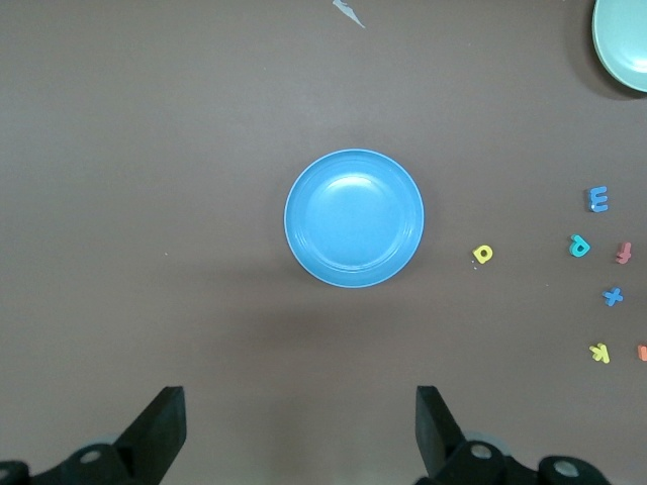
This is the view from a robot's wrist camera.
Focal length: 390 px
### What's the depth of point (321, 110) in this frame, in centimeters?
Close to 55.1 centimeters.

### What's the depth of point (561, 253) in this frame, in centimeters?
Close to 59.4 centimeters.

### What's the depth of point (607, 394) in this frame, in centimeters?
Close to 63.6 centimeters.

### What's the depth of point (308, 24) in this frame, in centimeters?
Close to 53.0 centimeters.

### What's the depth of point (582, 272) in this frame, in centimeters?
Close to 60.0 centimeters.

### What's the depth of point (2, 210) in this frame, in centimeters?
Close to 56.6 centimeters.

